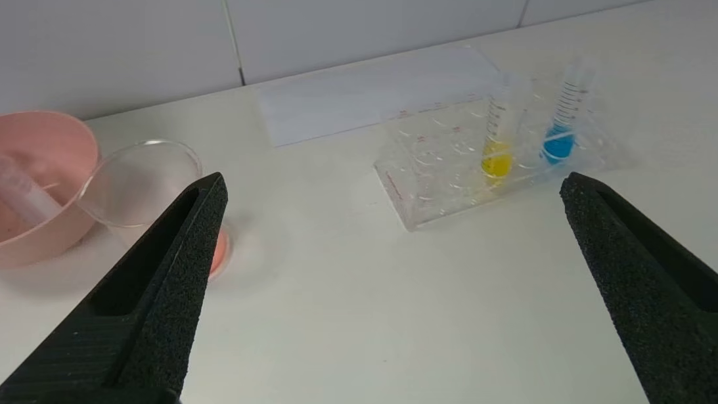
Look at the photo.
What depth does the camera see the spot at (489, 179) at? 422 mm
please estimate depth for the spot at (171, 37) 446 mm
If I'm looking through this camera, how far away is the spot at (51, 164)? 405 mm
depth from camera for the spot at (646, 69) 565 mm
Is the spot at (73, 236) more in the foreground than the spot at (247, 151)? yes
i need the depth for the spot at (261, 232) 405 mm
